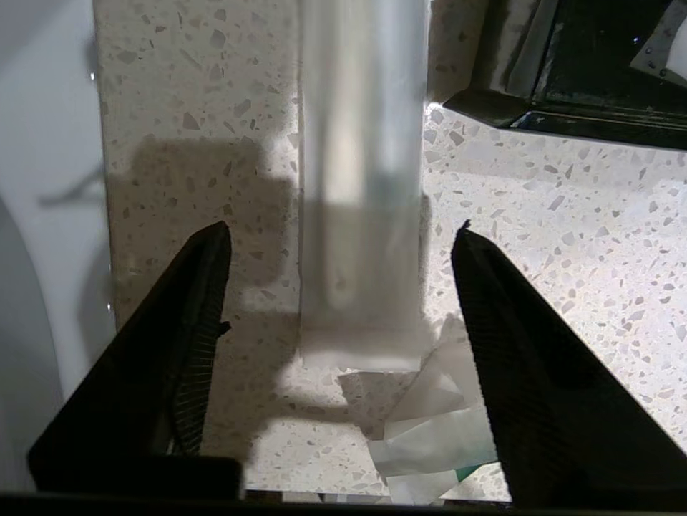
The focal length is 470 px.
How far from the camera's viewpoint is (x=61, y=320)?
39.7cm

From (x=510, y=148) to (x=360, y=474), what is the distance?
5.57 inches

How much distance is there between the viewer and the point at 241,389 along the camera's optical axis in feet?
0.578

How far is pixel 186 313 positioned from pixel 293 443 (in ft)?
0.398

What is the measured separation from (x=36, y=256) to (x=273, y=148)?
1.109ft

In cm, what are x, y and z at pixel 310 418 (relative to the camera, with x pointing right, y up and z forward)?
(-1.3, -6.4, 18.4)

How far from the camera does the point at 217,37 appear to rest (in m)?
0.130

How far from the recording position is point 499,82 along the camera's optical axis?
0.109 meters

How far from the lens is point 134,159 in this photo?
0.141 metres

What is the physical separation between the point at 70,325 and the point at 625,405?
436mm

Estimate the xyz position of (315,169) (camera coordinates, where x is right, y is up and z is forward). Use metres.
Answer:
(-0.009, 0.028, 0.147)

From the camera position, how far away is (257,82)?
0.136 meters

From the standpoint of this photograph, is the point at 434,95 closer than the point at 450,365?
Yes

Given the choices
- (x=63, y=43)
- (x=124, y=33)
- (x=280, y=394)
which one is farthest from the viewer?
(x=63, y=43)

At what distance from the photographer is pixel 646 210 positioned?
0.534 feet

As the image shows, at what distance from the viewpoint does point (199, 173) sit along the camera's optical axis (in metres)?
0.144

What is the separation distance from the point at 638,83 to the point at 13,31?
39.0cm

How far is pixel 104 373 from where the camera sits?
0.072 meters

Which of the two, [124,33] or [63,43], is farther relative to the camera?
[63,43]

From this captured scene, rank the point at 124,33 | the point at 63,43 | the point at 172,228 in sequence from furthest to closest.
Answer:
the point at 63,43, the point at 172,228, the point at 124,33

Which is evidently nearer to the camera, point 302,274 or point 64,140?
point 302,274

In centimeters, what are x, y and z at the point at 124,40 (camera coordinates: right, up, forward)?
(-6.2, 6.2, 12.8)

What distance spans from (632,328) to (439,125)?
0.107 metres
